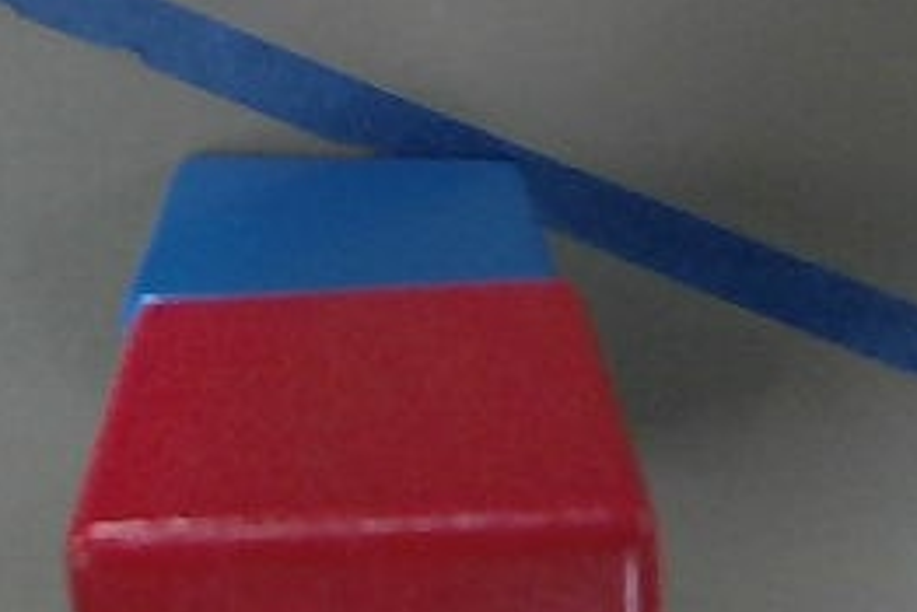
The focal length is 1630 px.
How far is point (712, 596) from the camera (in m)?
0.244
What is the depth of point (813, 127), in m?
0.222
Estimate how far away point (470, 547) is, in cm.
13.5
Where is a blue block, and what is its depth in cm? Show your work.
Position in the image: (250, 222)
Edges: (155, 240), (527, 202)
Apparent span = √((527 − 155)² + (240 − 202)²) = 374 px
Actual span ≈ 4.8 cm
Depth = focal length × actual span / apparent span = 1630 × 4.8 / 374 = 20.9 cm
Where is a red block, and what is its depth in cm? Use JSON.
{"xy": [369, 564], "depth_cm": 13.6}
